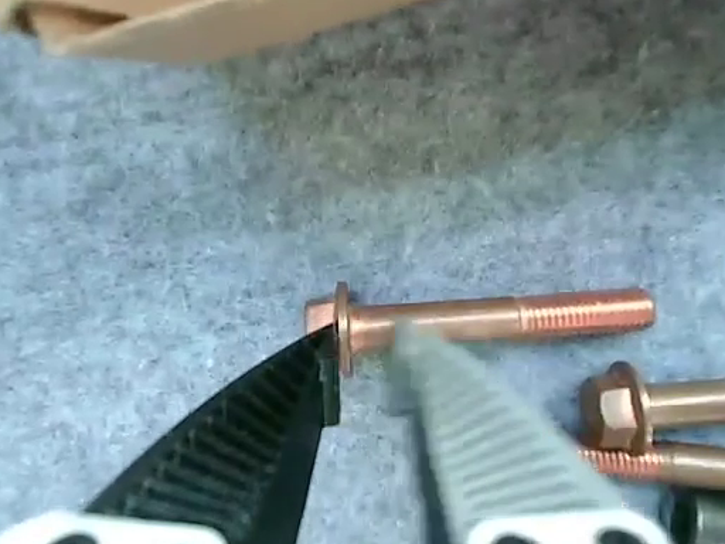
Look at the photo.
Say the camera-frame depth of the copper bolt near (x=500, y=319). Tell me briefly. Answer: Depth: 13.6 centimetres.
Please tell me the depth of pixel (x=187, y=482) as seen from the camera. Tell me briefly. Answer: Roughly 8.8 centimetres.
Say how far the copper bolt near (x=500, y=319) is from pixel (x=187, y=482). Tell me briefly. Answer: Roughly 7.3 centimetres.
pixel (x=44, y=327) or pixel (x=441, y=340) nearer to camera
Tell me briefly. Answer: The closer one is pixel (x=441, y=340).
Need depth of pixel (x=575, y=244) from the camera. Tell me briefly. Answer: 13.7 centimetres from the camera.
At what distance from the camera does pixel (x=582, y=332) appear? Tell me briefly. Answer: Somewhere near 13.7 centimetres.
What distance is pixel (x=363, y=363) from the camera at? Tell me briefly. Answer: Somewhere near 14.7 centimetres.
